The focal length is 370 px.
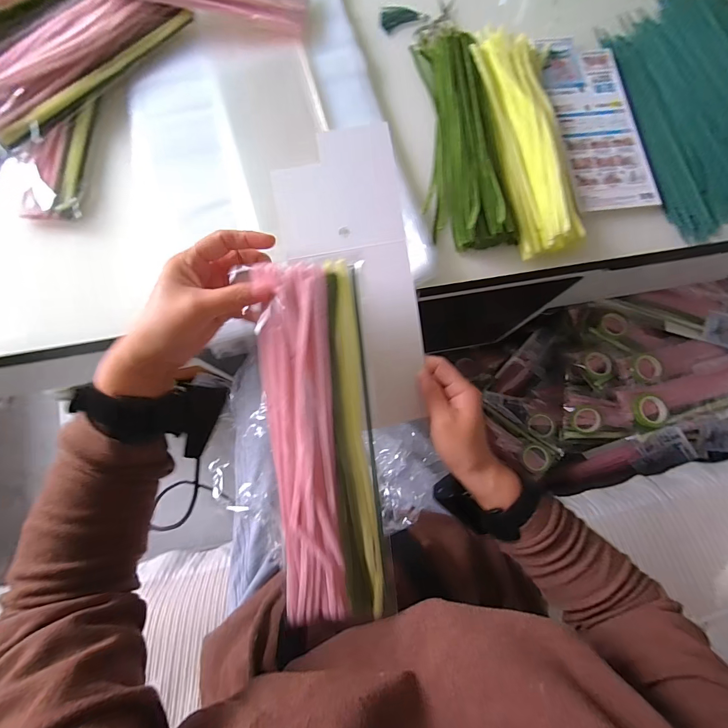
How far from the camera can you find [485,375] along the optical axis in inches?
38.05

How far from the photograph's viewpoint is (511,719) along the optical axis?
223 mm

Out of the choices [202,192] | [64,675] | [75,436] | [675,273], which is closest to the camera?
[64,675]

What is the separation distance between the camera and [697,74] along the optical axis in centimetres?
52.3

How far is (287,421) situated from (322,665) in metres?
0.210

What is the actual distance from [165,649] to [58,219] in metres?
0.591

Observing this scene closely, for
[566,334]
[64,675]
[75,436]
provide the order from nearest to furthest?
[64,675], [75,436], [566,334]

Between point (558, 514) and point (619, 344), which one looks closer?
point (558, 514)

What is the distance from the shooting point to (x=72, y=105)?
0.470 meters

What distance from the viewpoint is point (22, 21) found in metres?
0.481

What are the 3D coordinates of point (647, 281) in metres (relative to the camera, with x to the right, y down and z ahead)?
(0.569, -0.165, 0.739)

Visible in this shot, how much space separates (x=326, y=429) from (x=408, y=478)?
226 mm

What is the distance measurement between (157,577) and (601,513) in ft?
2.346

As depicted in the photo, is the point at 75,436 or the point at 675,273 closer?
the point at 75,436

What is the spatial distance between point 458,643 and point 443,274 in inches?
14.53

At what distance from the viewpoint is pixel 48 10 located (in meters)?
0.483

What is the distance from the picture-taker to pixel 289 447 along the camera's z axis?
11.72 inches

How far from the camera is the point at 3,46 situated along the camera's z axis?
18.98 inches

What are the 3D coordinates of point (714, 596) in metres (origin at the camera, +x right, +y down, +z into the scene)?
(0.512, 0.340, 0.537)

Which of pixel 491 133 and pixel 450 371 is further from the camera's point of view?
pixel 491 133

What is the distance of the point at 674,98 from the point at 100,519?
83.2 centimetres

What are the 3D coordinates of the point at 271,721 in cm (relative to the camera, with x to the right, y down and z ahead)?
(-5.5, 21.3, 21.9)

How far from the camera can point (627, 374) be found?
724 millimetres
